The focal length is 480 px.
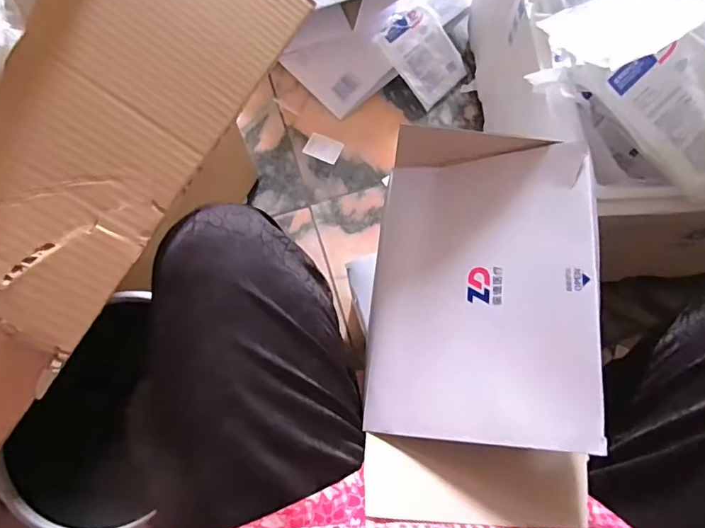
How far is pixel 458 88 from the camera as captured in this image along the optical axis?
936 mm

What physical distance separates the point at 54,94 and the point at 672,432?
1.706 feet

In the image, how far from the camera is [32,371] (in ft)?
1.074

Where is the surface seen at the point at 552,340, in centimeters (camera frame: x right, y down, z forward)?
(15.7, 5.9, 36.8)

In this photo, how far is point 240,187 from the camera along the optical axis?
856 mm

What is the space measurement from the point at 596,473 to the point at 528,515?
2.54 inches

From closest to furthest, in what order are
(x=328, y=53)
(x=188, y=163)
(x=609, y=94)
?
1. (x=188, y=163)
2. (x=609, y=94)
3. (x=328, y=53)

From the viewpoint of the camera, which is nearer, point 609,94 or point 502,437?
point 502,437

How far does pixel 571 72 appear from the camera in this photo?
523mm

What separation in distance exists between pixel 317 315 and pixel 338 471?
0.120 metres

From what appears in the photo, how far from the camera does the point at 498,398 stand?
0.378 m

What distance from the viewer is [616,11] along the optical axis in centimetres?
50.5

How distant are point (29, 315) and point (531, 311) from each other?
14.19 inches

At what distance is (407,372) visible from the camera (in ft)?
1.375

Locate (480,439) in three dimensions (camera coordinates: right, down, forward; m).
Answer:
(0.101, 0.138, 0.374)

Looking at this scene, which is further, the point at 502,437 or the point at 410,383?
the point at 410,383

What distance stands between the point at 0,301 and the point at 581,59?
0.587 metres

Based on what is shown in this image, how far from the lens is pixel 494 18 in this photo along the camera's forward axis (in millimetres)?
776

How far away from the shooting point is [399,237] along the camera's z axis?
0.464m

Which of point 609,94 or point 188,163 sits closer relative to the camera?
point 188,163

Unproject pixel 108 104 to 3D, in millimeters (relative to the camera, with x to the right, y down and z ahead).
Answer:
(-181, -119, 365)

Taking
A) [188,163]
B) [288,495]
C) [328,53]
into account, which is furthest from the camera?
[328,53]

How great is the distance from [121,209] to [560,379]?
13.74 inches
